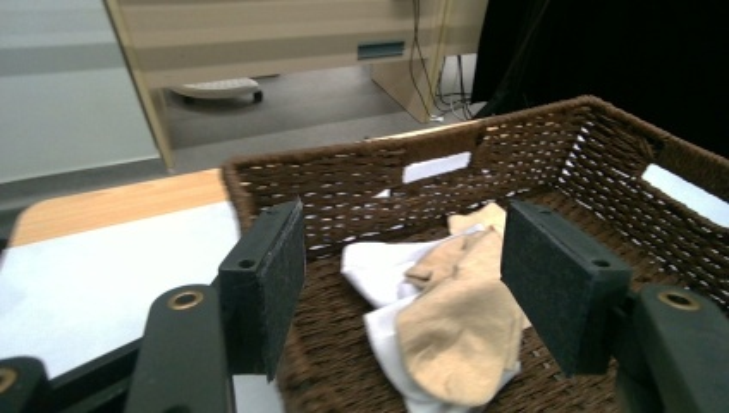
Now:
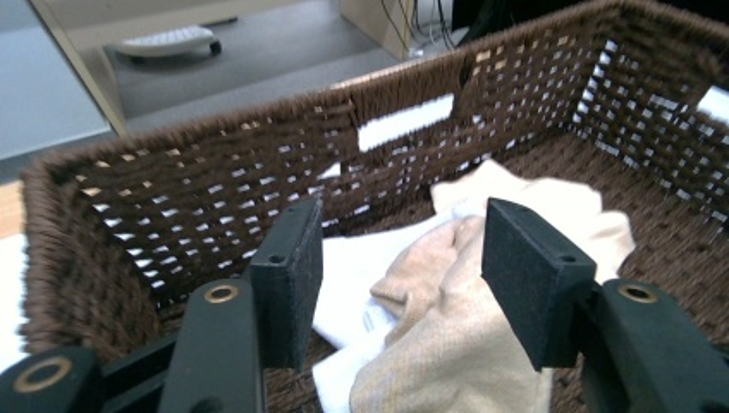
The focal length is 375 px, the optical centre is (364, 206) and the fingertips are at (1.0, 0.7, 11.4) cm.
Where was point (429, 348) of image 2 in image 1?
[444, 294]
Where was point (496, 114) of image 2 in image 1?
[499, 169]
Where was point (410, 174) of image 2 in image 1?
[434, 205]
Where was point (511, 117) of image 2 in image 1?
[511, 173]
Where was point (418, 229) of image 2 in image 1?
[439, 241]
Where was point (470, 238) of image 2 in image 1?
[475, 243]
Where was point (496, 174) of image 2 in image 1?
[498, 212]
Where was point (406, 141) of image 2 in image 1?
[435, 180]
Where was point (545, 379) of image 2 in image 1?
[518, 329]
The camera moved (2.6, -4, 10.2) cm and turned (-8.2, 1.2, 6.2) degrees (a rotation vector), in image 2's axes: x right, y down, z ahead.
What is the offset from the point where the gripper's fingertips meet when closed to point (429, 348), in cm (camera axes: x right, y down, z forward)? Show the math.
In image 1: (444, 294)
Lens distortion: small
Corrected for the turn = (444, 294) rotated by (8.2, -1.2, -6.2) degrees = (440, 230)
Disparity in y = 230 - 348 = -118 px
Pixels from centre = 230 - 206 = 24 px
Depth = (focal length × move down - pixels from centre × move ahead) / disparity = (375 × (-4) - 24 × 10.2) / (-118) = (-1500 - 244.8) / (-118) = -1744.8 / (-118) = 14.8 cm
Right of the camera = (x - centre x) × depth / focal length = (429 - 364) × 14.8 / 375 = 2.6 cm
Down from the camera = (y - centre y) × depth / focal length = (348 - 206) × 14.8 / 375 = 5.6 cm
Offset = (right, down, depth) - fingertips = (2.6, 5.6, 14.8) - (1.0, 0.7, 11.4) = (1.6, 4.9, 3.4) cm
Between the fingers? no
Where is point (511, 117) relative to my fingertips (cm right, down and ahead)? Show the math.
In image 1: (511, 173)
Lens distortion: small, but there's too little parallax to triangulate reliably
Estimated depth ≈ 29.3 cm
Right of the camera = (x - centre x) × depth / focal length = (511 - 364) × 29.3 / 375 = 11.5 cm
Down from the camera = (y - centre y) × depth / focal length = (117 - 206) × 29.3 / 375 = -7.0 cm
Offset = (right, down, depth) - fingertips = (11.5, -7.0, 29.3) - (1.0, 0.7, 11.4) = (10.5, -7.7, 17.9) cm
Between the fingers? no
